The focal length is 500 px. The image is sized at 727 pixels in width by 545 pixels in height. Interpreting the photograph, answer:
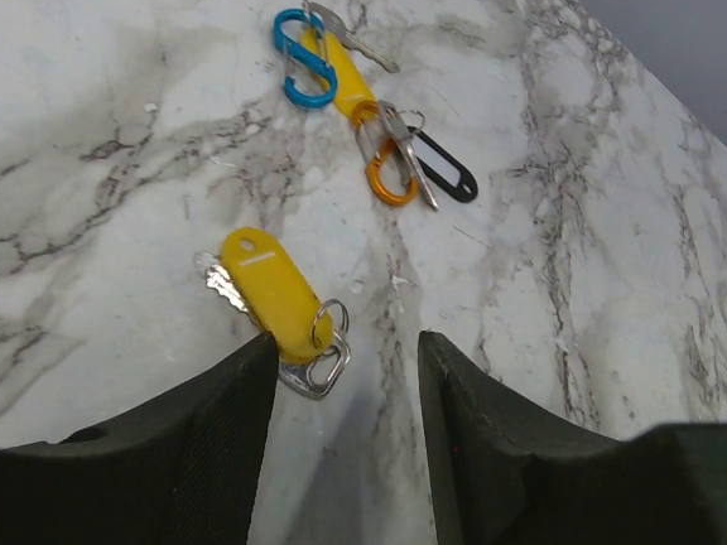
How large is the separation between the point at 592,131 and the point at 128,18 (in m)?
0.297

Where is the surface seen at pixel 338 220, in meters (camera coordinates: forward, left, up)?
(0.191, 0.009, 0.020)

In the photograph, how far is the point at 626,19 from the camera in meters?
0.482

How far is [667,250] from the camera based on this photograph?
32.7 centimetres

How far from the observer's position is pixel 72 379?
0.405ft

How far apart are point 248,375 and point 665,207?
354 millimetres

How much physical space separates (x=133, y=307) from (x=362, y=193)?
0.100 m

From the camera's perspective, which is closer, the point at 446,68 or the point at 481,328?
the point at 481,328

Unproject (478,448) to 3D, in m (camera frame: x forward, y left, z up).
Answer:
(0.071, -0.017, -0.025)

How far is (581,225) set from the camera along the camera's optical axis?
0.283 metres

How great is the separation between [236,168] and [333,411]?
0.091 m

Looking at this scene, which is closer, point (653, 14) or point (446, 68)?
point (446, 68)

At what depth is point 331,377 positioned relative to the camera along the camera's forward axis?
160 millimetres

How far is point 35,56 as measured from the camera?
0.156 metres

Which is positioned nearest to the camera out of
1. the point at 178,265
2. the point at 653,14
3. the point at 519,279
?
the point at 178,265

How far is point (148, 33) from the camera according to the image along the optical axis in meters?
0.183

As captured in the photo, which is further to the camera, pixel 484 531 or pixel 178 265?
pixel 178 265

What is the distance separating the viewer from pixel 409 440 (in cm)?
16.5

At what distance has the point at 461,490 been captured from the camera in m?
0.084

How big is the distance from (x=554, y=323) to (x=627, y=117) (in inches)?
9.90

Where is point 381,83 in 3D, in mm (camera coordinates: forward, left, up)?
(242, -9, 92)

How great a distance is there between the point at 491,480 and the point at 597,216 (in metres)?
0.272

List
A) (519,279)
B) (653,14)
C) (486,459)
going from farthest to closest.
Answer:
(653,14), (519,279), (486,459)
